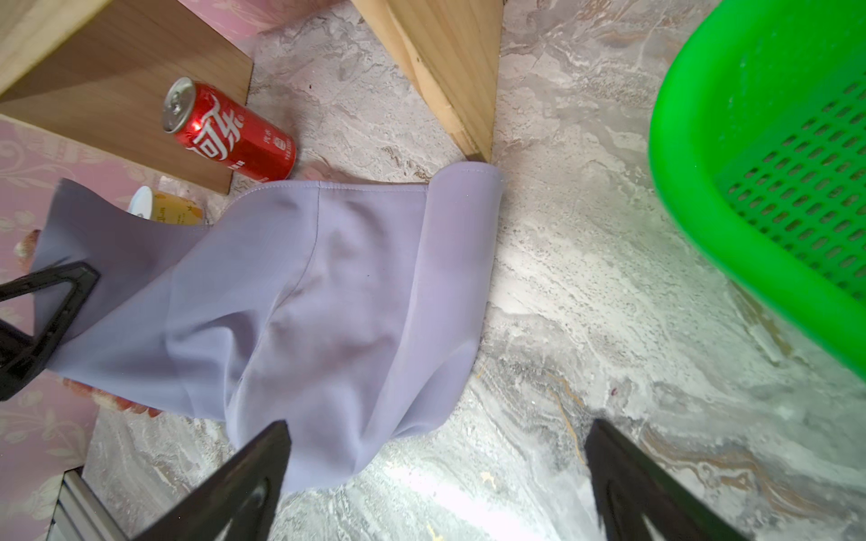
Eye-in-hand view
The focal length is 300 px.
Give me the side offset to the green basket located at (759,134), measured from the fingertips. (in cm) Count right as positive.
+19.3
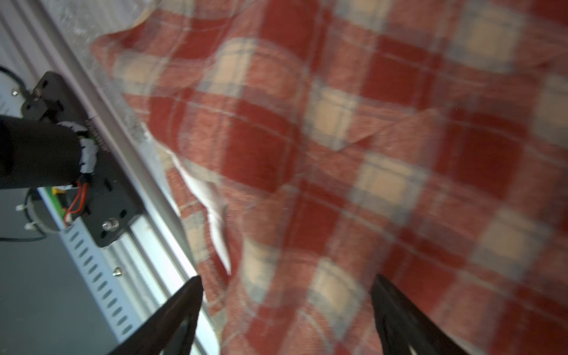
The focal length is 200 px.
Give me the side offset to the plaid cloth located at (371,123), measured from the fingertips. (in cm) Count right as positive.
+5.6
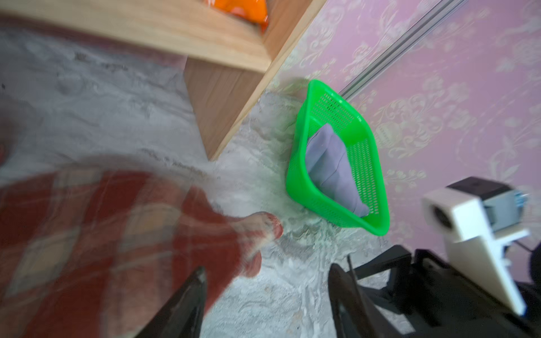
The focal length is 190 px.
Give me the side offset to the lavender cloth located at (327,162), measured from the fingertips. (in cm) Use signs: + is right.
+13.1
